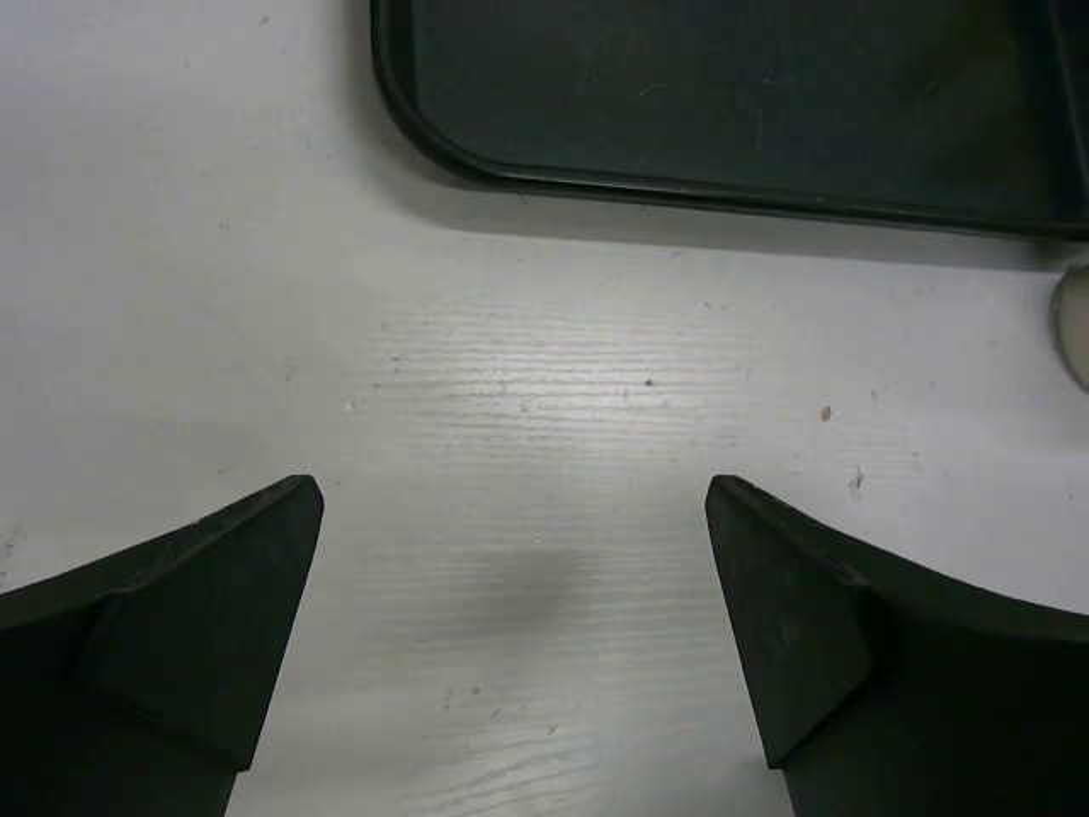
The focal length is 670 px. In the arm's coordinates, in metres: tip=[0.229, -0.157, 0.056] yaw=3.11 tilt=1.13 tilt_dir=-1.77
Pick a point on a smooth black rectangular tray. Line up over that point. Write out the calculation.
Smooth black rectangular tray: at (921, 111)
Going straight down, the gripper lands at: (463, 508)
Offset right in the picture ≈ 0.194 m
Offset up in the picture ≈ 0.170 m
Picture right, in the arm's axes = (cos(yaw), sin(yaw)) = (cos(3.11), sin(3.11)) = (-1.000, 0.032)
Picture up, in the arm's axes = (-sin(yaw), cos(yaw)) = (-0.032, -1.000)
Move = offset right × picture right + offset up × picture up = 0.194 × (-1.000, 0.032) + 0.170 × (-0.032, -1.000) = (-0.199, -0.164) m
New position = tip + move = (0.229, -0.157) + (-0.199, -0.164) = (0.030, -0.321) m
Length of the move = √((-0.199)² + (-0.164)²) = 0.258 m
Already lined up (within 0.02 m)? 0.258 ≥ 0.02, so no
